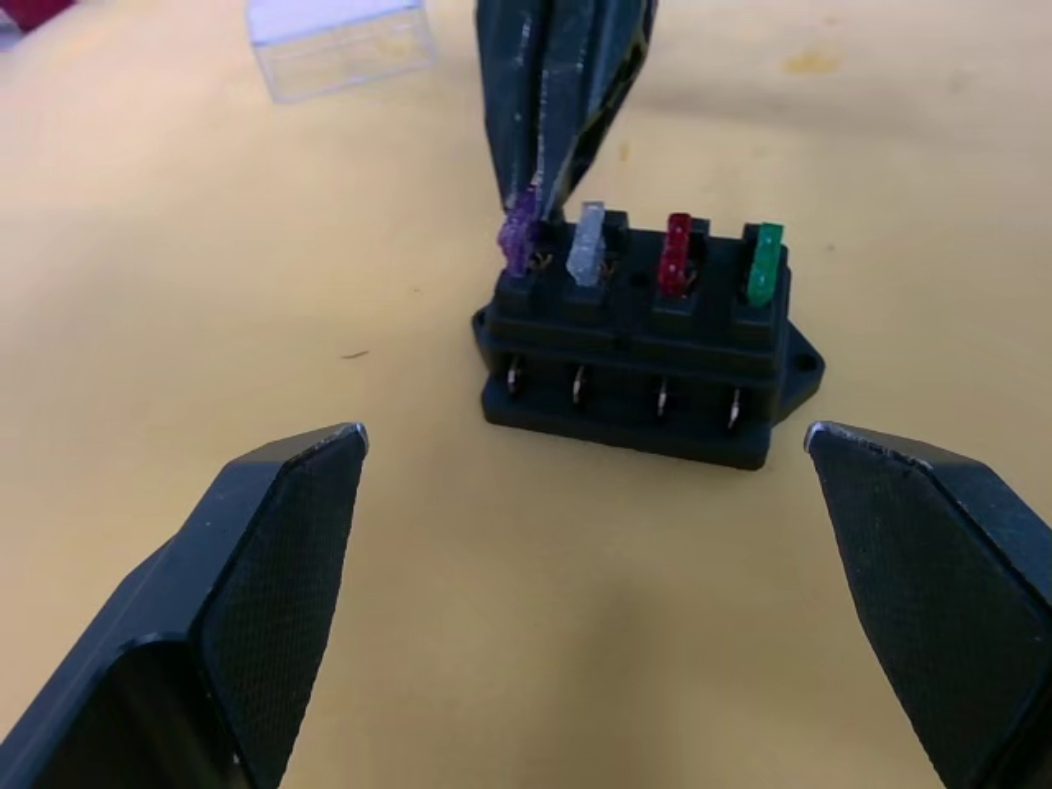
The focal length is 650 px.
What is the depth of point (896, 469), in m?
0.079
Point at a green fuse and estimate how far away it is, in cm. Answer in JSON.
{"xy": [768, 237], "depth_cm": 12.6}
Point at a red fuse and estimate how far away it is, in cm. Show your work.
Location: (678, 239)
Endpoints: (671, 297), (677, 215)
Span in the image = sqrt((677 - 671)**2 + (297 - 215)**2) = 82 px
Physical span ~ 1.7 cm
Distance from the camera = focal length * physical span / span in the image = 650 * 1.7 / 82 = 13.5 cm
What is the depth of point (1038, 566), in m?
0.060
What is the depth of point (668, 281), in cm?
12.7
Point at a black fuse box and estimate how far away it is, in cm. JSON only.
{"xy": [615, 362], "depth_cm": 13.2}
